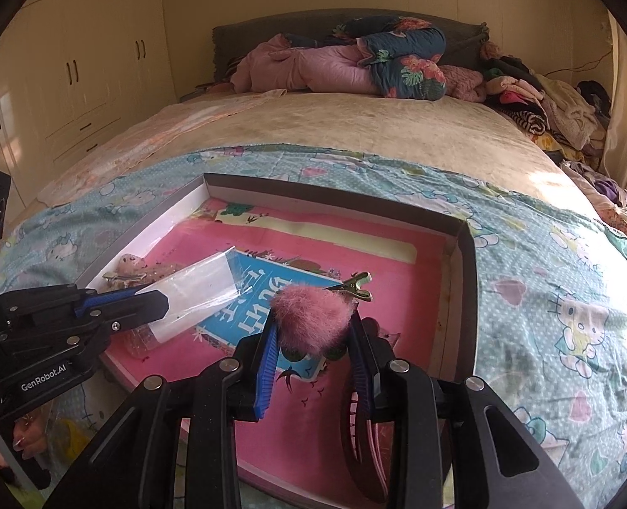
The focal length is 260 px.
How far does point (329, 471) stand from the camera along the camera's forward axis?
0.101 meters

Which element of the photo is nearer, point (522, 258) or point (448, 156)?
point (522, 258)

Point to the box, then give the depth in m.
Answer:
[465, 280], 0.160 m

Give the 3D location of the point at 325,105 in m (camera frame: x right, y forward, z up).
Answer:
(0.040, 0.731, 0.485)

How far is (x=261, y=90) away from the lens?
1.114 metres

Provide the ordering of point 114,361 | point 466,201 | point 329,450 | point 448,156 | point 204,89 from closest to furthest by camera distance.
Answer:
point 329,450 < point 114,361 < point 466,201 < point 448,156 < point 204,89

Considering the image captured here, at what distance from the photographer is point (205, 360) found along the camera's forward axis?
6.04 inches

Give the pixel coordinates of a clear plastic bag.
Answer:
(199, 290)

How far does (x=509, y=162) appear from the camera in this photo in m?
0.422

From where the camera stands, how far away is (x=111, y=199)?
342 mm

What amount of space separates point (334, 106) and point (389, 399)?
0.828 metres

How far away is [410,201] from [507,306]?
0.169 m

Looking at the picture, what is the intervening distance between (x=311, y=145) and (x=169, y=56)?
2.817 meters

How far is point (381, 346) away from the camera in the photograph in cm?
9.3

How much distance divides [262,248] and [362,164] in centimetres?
21.4

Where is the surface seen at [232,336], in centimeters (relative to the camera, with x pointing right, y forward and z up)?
(-5.6, 16.7, -5.8)

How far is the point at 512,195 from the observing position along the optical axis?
11.57 inches

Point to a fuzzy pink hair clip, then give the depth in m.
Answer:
[313,318], 0.103 m

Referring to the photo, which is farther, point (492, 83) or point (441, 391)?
point (492, 83)

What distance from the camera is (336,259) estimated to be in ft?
0.721
